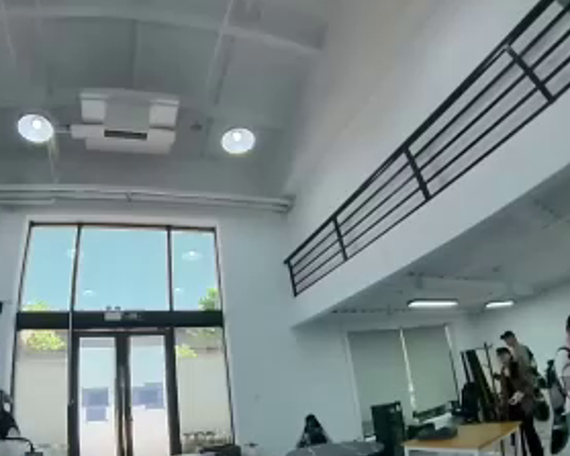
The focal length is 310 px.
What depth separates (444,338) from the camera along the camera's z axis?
20.962 feet

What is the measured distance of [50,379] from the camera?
331.2 cm

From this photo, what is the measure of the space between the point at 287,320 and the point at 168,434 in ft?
8.91

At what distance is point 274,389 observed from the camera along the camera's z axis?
4444 mm

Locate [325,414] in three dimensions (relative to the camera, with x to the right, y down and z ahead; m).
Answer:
(0.783, 3.016, 4.533)

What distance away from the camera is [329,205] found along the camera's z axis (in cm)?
483.2

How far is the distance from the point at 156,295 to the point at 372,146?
12.787ft

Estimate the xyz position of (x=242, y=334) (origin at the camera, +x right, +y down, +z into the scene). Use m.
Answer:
(-0.670, 1.705, 4.736)

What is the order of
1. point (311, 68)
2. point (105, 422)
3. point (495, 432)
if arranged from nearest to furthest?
1. point (495, 432)
2. point (105, 422)
3. point (311, 68)

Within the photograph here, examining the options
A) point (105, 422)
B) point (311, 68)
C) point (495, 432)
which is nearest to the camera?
point (495, 432)

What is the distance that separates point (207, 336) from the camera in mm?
4683

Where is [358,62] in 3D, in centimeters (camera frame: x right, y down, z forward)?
(100.6, -220.9, 411.9)

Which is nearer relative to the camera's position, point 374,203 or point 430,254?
point 430,254

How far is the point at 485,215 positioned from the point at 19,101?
5992 mm

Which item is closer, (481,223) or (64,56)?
(481,223)

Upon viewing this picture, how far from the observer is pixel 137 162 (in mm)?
5140

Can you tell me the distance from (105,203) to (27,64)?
2505mm

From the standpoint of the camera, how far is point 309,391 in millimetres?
4639

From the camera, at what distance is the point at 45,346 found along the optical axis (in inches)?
138.77

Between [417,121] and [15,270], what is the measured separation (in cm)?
584.8

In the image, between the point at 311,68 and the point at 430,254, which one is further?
the point at 311,68

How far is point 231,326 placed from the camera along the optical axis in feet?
15.56

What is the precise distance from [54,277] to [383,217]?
492.1 cm
